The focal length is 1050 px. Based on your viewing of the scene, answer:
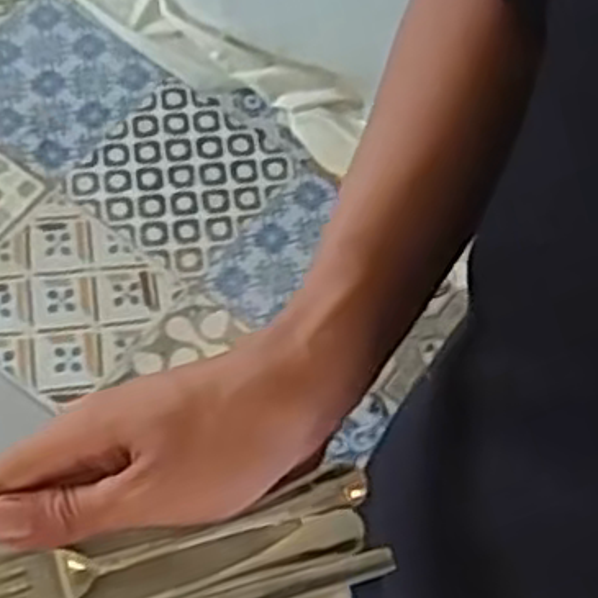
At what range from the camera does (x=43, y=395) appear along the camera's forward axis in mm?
1622

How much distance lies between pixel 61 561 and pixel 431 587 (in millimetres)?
197

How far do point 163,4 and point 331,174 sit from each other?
0.460m

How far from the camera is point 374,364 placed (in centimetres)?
42.3

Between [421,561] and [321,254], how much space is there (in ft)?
0.604

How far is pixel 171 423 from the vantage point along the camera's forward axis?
395 millimetres

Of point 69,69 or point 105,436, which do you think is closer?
point 105,436

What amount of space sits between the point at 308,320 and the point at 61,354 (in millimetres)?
1299

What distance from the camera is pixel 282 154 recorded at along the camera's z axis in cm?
184.2

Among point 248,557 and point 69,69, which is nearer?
point 248,557

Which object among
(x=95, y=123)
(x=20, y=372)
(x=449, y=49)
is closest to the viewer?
(x=449, y=49)

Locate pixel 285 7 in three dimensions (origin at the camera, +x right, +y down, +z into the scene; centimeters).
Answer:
(-1.9, -42.6, 156.6)

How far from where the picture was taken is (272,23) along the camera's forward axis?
63.28 inches

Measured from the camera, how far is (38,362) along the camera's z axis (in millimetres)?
1645

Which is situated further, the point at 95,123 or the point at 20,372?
the point at 95,123

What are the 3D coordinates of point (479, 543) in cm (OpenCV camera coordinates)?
(9.1, 12.4, 52.7)

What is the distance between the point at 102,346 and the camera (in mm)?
1673

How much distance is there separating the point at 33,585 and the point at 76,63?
5.330 ft

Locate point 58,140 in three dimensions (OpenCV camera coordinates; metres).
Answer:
(-0.416, -0.274, 1.844)

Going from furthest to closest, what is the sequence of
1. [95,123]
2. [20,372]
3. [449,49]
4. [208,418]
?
[95,123] > [20,372] > [449,49] > [208,418]

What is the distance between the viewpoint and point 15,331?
166.7 centimetres

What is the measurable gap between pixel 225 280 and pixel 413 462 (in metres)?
1.224

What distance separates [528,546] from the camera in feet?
1.720
